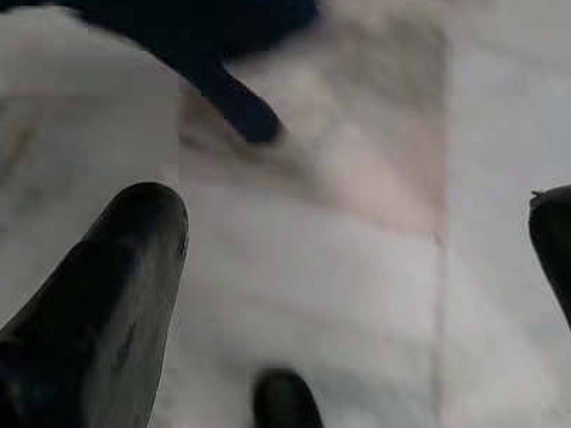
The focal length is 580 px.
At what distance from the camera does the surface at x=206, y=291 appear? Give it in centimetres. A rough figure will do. 65cm
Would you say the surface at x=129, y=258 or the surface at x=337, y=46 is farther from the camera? the surface at x=337, y=46
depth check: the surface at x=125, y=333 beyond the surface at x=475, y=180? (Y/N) N
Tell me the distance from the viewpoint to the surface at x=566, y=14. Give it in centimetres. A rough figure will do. 61cm
